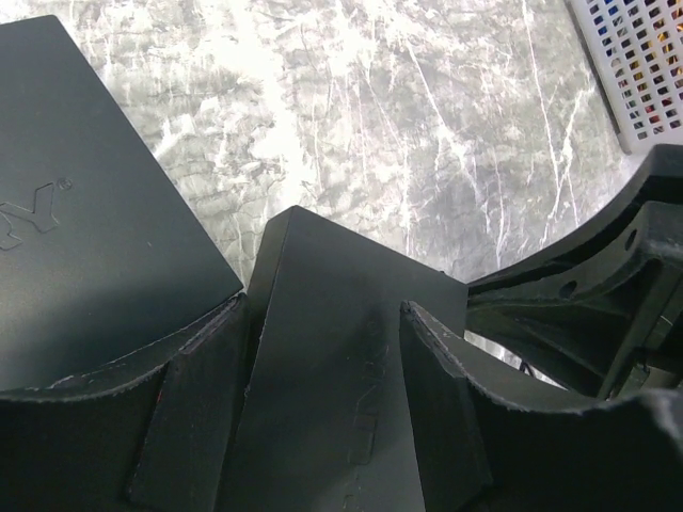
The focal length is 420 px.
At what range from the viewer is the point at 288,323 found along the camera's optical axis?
144 millimetres

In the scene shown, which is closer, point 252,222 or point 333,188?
point 252,222

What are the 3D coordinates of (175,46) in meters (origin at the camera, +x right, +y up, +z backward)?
(-0.067, 0.087, -0.169)

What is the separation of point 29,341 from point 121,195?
0.153 ft

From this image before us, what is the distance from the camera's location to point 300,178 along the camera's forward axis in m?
0.19

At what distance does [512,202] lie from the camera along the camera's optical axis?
0.28 m

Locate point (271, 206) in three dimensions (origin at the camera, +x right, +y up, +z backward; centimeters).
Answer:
(-2.9, 2.3, -18.0)

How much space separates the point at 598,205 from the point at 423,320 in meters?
0.32

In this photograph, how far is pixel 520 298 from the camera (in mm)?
179

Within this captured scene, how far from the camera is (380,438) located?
0.16m

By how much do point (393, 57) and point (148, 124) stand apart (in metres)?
0.15

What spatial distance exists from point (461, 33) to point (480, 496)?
300 millimetres

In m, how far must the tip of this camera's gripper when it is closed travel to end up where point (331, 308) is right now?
0.006

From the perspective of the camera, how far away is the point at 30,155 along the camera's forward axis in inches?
4.47

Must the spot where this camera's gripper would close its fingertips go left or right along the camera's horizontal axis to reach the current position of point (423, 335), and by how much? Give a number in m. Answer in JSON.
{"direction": "right", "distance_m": 0.028}

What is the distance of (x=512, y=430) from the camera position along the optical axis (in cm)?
5.3

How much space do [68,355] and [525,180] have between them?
0.29 m

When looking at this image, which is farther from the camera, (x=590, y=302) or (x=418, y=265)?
(x=418, y=265)

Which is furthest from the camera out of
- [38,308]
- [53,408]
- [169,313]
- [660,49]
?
[660,49]

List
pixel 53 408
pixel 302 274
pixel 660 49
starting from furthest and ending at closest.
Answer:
pixel 660 49 > pixel 302 274 > pixel 53 408

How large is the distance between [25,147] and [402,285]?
0.447 feet

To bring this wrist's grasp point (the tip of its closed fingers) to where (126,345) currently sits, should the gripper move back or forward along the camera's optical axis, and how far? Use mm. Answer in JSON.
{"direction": "back", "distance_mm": 30}

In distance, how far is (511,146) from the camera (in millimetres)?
296

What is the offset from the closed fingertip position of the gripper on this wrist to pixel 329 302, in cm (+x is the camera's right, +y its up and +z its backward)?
(0.2, 0.2, -0.6)

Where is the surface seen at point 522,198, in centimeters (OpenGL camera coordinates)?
(12.8, 4.2, -29.2)

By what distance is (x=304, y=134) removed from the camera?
197 mm

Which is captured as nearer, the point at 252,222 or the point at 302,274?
the point at 302,274
